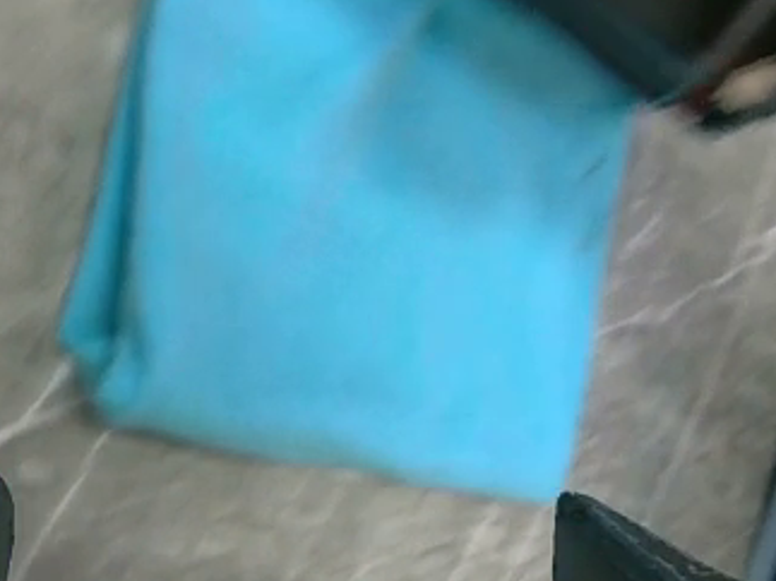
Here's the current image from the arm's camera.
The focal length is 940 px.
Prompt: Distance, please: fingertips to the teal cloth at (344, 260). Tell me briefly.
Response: The distance from the fingertips to the teal cloth at (344, 260) is 151 mm.

